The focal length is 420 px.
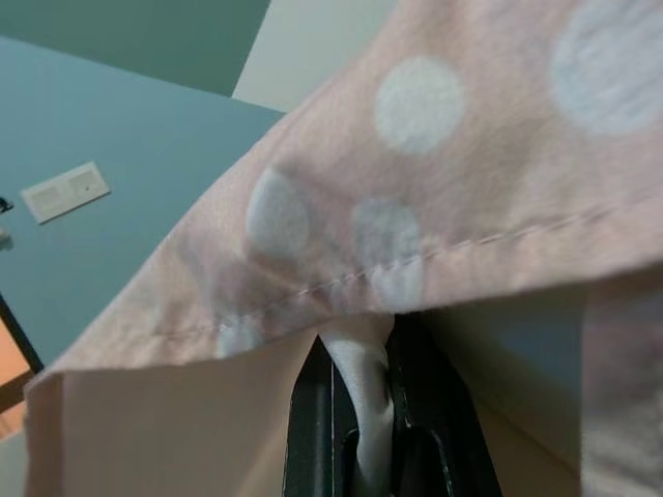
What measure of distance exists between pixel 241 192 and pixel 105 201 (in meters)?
0.952

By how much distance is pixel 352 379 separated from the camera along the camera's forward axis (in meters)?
0.068

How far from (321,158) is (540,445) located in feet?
0.231

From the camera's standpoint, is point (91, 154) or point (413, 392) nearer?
point (413, 392)

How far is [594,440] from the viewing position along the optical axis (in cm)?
6.5

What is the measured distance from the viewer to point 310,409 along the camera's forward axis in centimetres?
6.6

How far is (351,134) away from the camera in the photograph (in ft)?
0.202

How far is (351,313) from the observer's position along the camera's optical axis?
0.065m

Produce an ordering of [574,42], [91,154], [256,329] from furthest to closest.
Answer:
[91,154]
[256,329]
[574,42]

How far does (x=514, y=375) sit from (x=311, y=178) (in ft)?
0.175

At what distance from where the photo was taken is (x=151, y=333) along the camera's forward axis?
0.087 metres

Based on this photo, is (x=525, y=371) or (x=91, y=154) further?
(x=91, y=154)

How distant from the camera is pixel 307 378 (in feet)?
0.234

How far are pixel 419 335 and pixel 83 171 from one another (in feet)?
3.265

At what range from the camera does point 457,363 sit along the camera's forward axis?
87mm

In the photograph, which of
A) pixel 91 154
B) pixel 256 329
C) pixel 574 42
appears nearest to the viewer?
pixel 574 42

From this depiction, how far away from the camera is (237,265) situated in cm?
7.1

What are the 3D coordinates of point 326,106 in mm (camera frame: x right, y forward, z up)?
(-1, 65, 21)

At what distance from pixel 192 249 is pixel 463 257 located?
4.9cm

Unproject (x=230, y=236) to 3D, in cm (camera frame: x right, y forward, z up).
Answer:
(-1.7, 7.1, 0.1)

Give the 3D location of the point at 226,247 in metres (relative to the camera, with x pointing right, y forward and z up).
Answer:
(-0.018, 0.072, -0.001)
